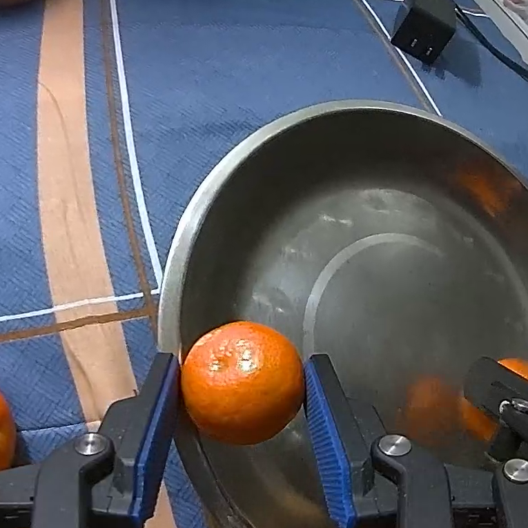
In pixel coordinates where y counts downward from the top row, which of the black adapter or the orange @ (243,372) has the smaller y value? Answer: the black adapter
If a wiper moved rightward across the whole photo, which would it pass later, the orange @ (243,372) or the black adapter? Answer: the black adapter
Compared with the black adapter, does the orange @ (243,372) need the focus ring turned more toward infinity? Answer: no
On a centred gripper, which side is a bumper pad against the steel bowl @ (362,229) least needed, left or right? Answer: left
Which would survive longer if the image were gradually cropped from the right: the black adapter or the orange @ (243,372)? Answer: the orange
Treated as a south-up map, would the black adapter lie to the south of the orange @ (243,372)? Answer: yes
